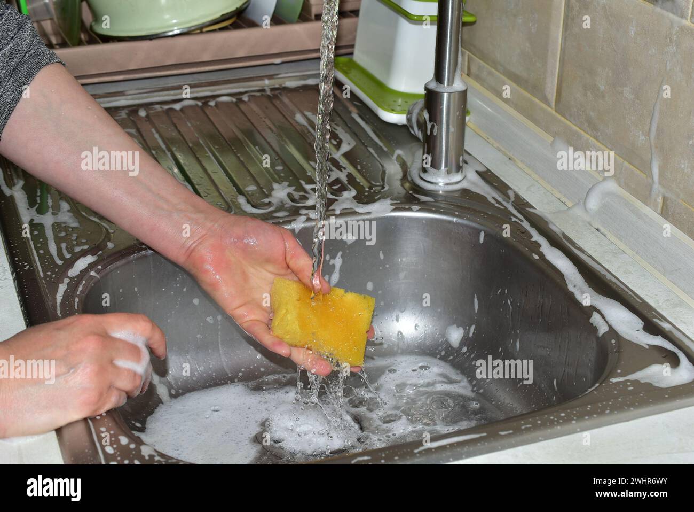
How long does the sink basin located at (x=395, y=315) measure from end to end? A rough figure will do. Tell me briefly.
I'd put the sink basin located at (x=395, y=315) at 380 mm.
